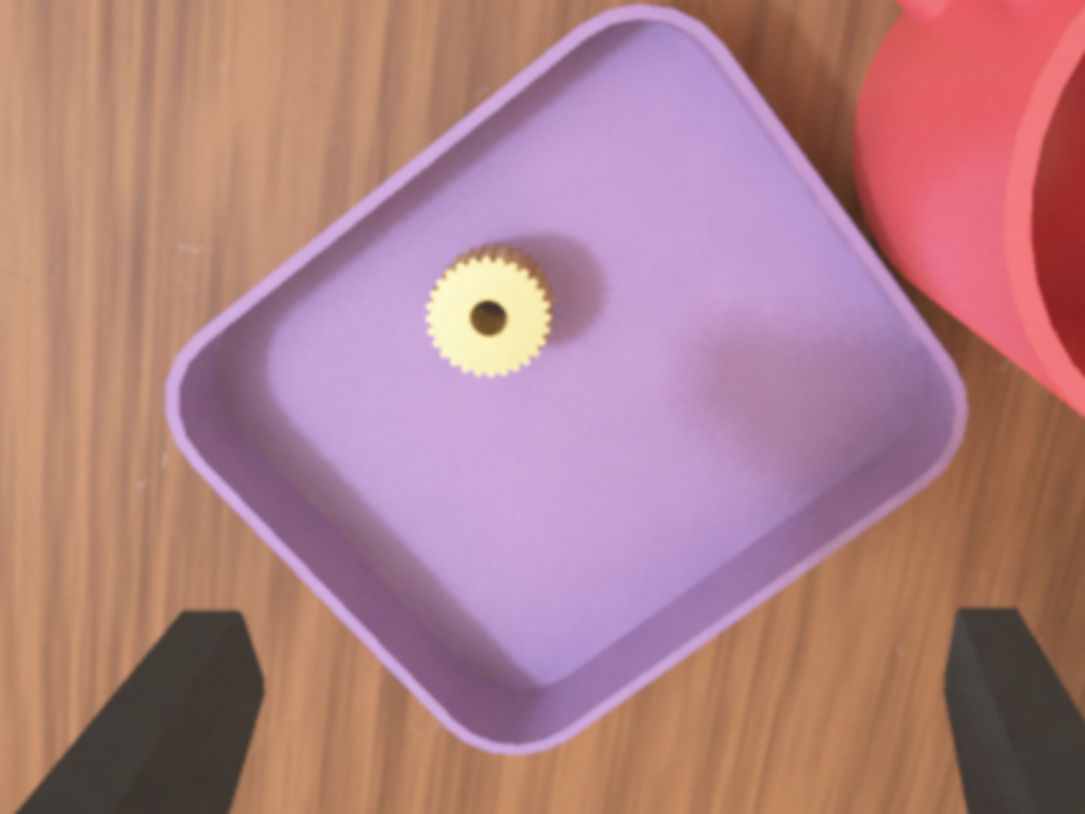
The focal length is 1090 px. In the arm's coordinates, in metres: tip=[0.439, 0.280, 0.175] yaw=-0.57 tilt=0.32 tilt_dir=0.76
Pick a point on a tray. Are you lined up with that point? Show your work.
Tray: pixel (635, 412)
Where the gripper would land: (597, 391)
Gap right in the picture ~ 0.006 m
Gap up in the picture ~ -0.004 m
Picture right, in the arm's axes = (cos(yaw), sin(yaw)) = (cos(-0.57), sin(-0.57)) = (0.842, -0.540)
Picture up, in the arm's axes = (-sin(yaw), cos(yaw)) = (0.540, 0.842)
Move = gap right * picture right + gap up * picture up = 0.006 * (0.842, -0.540) + (-0.004) * (0.540, 0.842) = (0.003, -0.007) m
Goal = tip + move = (0.439, 0.280) + (0.003, -0.007) = (0.442, 0.273) m
Distance to move = sqrt(0.003**2 + (-0.007)**2) = 0.008 m
Lined up (within 0.02 m)? 0.008 < 0.02, so yes
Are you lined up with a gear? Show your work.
Gear: pixel (487, 330)
Where the gripper would land: (597, 391)
Gap right in the picture ~ -0.018 m
Gap up in the picture ~ 0.016 m
Picture right, in the arm's axes = (cos(yaw), sin(yaw)) = (cos(-0.57), sin(-0.57)) = (0.842, -0.540)
Picture up, in the arm's axes = (-sin(yaw), cos(yaw)) = (0.540, 0.842)
Move = gap right * picture right + gap up * picture up = -0.018 * (0.842, -0.540) + 0.016 * (0.540, 0.842) = (-0.007, 0.023) m
Goal = tip + move = (0.439, 0.280) + (-0.007, 0.023) = (0.432, 0.303) m
Distance to move = sqrt((-0.007)**2 + 0.023**2) = 0.024 m
Lined up (within 0.02 m)? 0.024 >= 0.02, so no
